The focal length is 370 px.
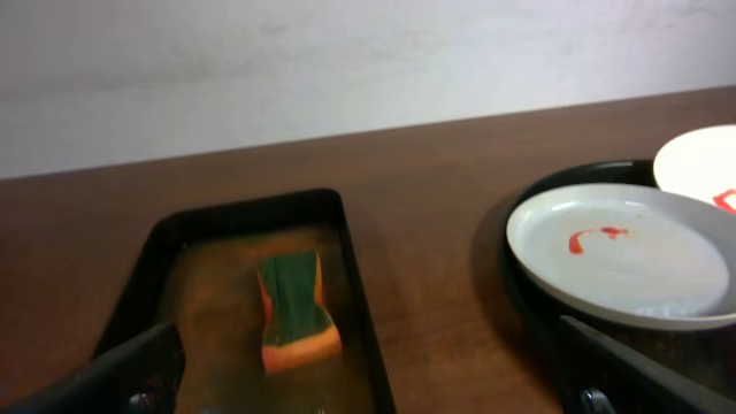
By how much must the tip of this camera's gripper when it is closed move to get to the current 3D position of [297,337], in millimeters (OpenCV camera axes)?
(-49, 57, 165)

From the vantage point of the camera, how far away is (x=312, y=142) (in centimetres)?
60.0

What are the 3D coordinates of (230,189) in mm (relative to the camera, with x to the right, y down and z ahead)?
(-182, -24, 492)

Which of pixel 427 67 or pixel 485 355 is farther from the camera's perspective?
pixel 427 67

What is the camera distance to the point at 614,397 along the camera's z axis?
0.075 metres

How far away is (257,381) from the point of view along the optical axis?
0.260 metres

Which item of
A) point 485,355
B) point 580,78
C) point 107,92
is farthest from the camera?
point 580,78

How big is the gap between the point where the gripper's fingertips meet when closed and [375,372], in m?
0.173

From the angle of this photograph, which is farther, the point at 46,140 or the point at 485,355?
the point at 46,140

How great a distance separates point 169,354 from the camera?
0.286 ft

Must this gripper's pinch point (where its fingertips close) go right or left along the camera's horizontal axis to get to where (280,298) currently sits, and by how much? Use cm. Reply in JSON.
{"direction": "left", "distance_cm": 6.7}

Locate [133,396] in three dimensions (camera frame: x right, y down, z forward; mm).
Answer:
(-47, 38, 74)

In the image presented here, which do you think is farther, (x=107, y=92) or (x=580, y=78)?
(x=580, y=78)

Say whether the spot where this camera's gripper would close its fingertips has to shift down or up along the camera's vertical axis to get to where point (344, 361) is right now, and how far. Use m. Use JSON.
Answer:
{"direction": "down", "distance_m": 0.077}

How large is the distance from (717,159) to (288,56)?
0.537 metres

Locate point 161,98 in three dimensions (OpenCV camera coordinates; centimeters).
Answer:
(-30.0, -15.8, 53.7)

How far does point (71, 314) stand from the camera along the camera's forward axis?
1.075 ft

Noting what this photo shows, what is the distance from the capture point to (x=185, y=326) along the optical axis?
0.305m

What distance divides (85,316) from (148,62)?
13.84 inches

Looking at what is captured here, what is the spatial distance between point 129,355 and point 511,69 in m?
0.639

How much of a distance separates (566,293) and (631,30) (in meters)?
0.548

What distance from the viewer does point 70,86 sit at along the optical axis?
0.509 m

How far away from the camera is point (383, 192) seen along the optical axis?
1.507ft

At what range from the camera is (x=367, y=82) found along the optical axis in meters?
0.570

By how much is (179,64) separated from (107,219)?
22.9 cm

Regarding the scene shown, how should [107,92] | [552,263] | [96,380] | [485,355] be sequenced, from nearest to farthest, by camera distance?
[96,380] → [485,355] → [552,263] → [107,92]

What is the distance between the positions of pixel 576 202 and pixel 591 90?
1.202 feet
